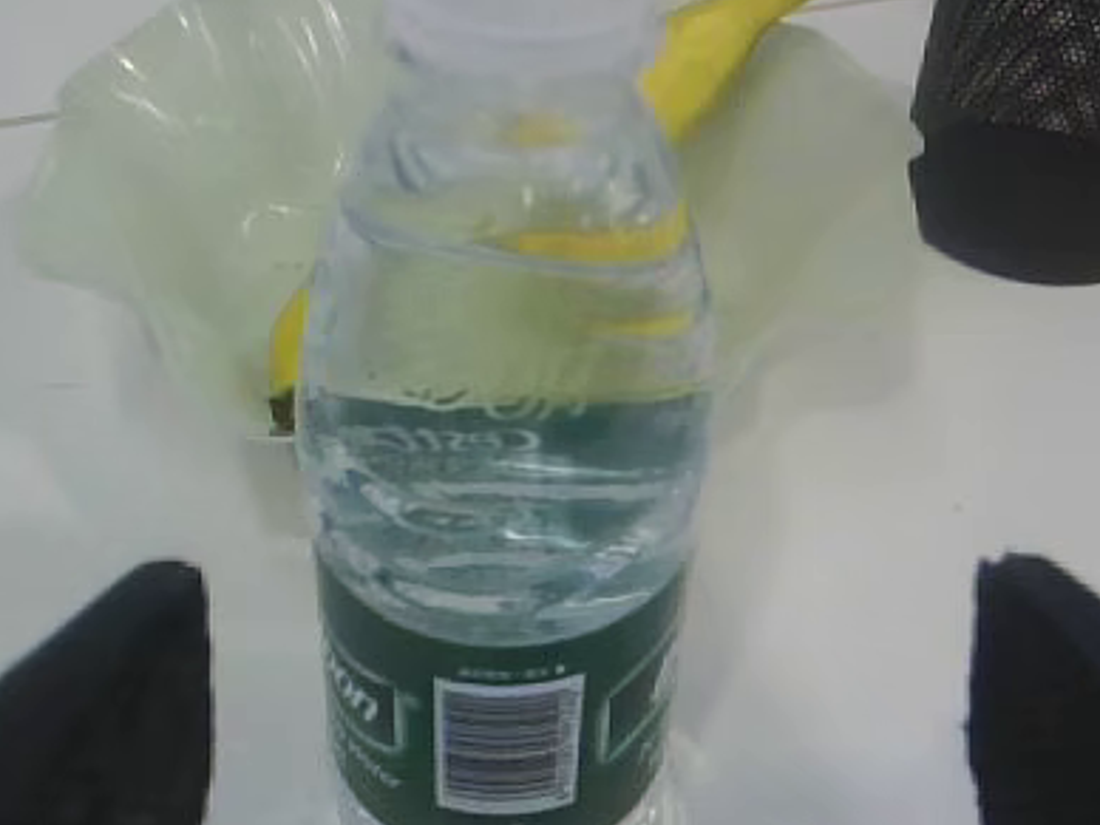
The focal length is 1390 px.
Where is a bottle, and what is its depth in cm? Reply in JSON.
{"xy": [511, 341], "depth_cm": 17.0}
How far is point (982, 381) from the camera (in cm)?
36.3
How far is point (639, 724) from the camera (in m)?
0.214
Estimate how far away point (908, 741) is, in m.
0.275
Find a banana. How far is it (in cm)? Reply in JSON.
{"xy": [713, 35], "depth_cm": 38.1}
